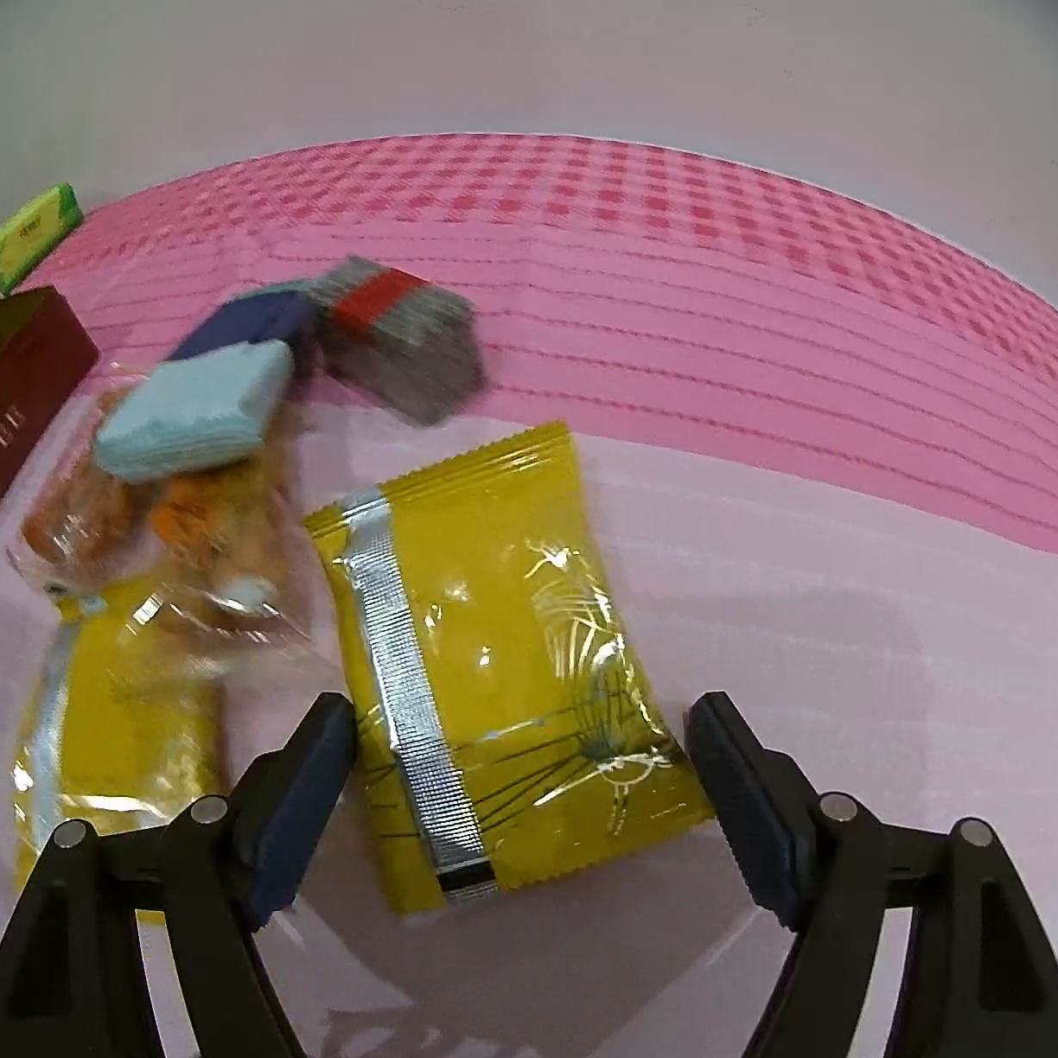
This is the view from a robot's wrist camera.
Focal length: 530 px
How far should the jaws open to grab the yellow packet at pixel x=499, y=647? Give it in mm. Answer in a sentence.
The estimated width of the yellow packet at pixel x=499, y=647 is 59 mm.
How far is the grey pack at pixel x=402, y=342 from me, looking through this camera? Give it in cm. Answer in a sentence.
The distance between the lens and the grey pack at pixel x=402, y=342 is 13.4 cm.
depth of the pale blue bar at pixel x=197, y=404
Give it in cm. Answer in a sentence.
From the viewpoint of this photo, the pale blue bar at pixel x=197, y=404 is 11.8 cm away.
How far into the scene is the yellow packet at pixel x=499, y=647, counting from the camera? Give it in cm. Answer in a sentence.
The z-distance from the camera to the yellow packet at pixel x=499, y=647 is 10.9 cm.
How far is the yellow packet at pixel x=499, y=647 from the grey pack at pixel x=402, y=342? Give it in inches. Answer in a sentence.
The Euclidean distance from the yellow packet at pixel x=499, y=647 to the grey pack at pixel x=402, y=342 measures 3.4 in.
